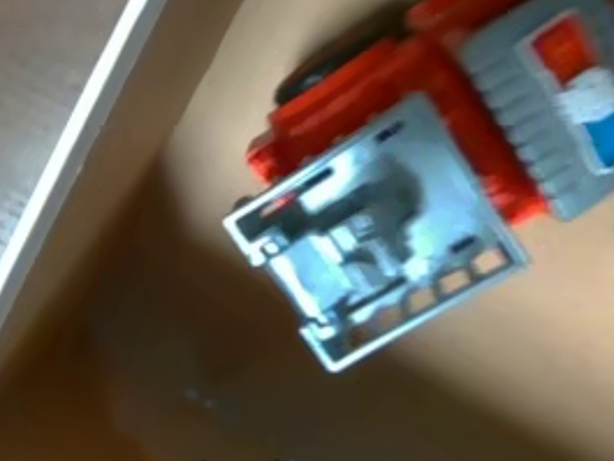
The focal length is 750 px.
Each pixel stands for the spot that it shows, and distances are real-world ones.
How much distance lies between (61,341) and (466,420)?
0.416 feet

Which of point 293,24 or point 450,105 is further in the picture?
point 293,24

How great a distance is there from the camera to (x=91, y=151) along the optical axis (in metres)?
0.128

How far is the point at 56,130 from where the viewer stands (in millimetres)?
220

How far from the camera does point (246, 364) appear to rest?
0.234 m

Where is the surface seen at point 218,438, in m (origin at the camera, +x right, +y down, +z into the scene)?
(-0.027, 0.064, 0.229)

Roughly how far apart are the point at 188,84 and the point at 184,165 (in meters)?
0.029

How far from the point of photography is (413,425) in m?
0.237

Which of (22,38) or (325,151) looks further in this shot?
(22,38)

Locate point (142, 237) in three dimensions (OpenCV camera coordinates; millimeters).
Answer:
(-50, 2, 225)

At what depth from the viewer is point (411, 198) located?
0.149m

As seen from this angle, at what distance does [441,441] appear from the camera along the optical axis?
23.8 cm

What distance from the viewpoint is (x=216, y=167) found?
0.219 metres

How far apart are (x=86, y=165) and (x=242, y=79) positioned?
0.091 m

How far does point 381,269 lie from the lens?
0.152 metres

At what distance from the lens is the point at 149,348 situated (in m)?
0.234

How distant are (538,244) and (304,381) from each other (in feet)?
0.264

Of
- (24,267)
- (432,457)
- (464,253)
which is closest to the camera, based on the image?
(24,267)

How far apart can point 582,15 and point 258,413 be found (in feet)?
0.499

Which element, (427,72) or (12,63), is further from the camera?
(12,63)

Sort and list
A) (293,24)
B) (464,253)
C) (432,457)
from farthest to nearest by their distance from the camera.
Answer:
(432,457) → (293,24) → (464,253)

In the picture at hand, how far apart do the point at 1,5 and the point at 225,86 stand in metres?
0.070

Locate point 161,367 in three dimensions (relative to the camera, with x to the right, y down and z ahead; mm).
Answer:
(-47, 43, 235)
